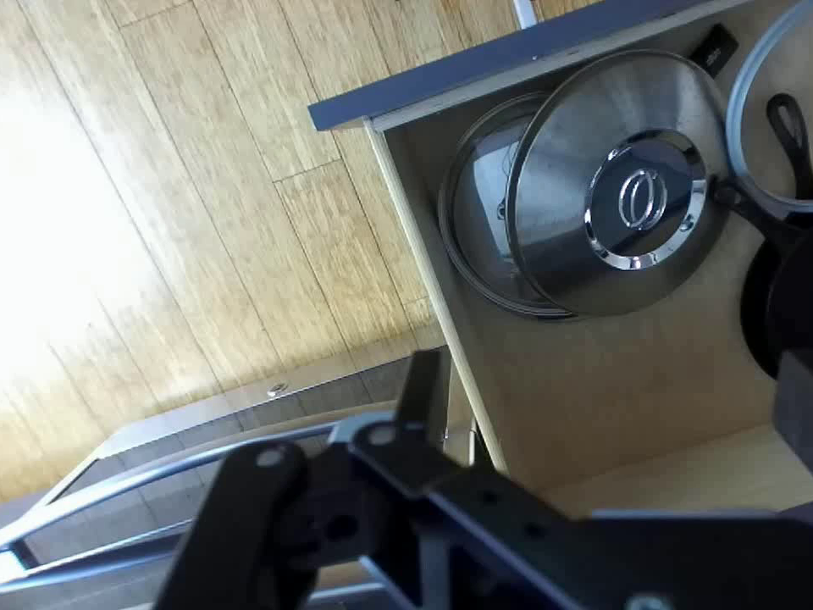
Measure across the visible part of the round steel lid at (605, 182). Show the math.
Real size ≈ 20.5 cm
Edge pixels: (510, 182), (710, 182)
Size in pixels = 710 − 510 = 200 px
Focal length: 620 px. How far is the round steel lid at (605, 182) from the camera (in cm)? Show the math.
Distance from the camera = focal length × real size ÷ size in pixels = 620 × 20.5 ÷ 200 = 63.5 cm
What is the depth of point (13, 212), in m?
1.197
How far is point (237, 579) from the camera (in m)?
0.081
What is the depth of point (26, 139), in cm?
115.5
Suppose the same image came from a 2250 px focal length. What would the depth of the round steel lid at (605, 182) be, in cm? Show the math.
Distance from the camera = focal length × real size ÷ size in pixels = 2250 × 20.5 ÷ 200 = 230.6 cm
